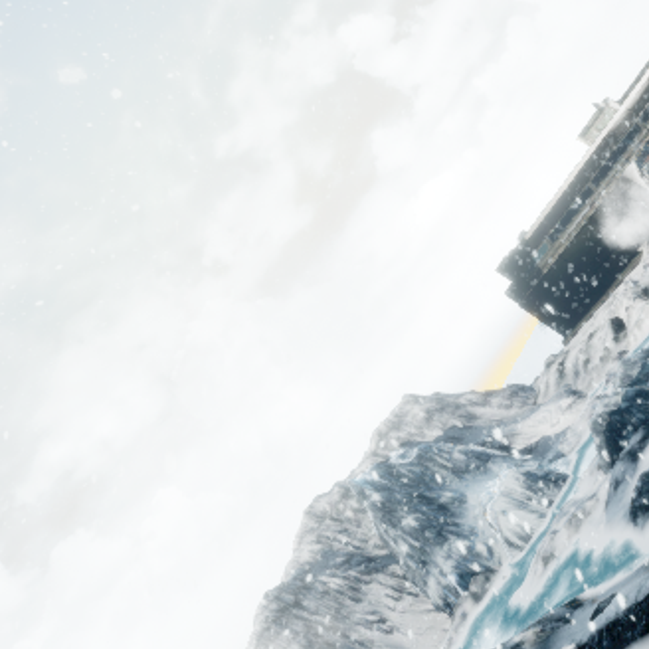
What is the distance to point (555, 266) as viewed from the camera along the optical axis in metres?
33.7

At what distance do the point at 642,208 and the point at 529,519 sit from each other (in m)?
16.6

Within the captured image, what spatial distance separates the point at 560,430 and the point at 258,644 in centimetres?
1392

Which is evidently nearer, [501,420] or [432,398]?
[501,420]

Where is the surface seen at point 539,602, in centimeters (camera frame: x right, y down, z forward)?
(527, 671, 1838)

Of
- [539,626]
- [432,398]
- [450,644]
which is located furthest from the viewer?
[432,398]

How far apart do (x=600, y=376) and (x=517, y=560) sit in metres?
9.06

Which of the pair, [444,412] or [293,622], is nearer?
[293,622]

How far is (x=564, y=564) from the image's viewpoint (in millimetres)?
18421

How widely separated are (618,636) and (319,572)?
56.5ft

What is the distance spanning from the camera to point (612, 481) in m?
18.1

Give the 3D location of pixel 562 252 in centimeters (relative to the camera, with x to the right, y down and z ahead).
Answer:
(1181, -403, 3323)

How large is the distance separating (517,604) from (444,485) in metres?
8.70

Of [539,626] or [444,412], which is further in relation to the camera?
[444,412]

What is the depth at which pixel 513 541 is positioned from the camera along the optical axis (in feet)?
72.8

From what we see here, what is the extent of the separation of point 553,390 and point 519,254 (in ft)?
29.7

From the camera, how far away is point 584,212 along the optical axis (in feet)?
106

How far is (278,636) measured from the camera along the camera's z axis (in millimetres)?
25340

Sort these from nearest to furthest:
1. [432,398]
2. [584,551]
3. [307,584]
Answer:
[584,551] < [307,584] < [432,398]

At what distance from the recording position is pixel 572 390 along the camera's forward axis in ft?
95.5

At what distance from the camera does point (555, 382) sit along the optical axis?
3149 centimetres

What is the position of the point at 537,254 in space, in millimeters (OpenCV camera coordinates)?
(11109, -4136, 34936)

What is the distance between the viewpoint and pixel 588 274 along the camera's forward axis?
33.1m
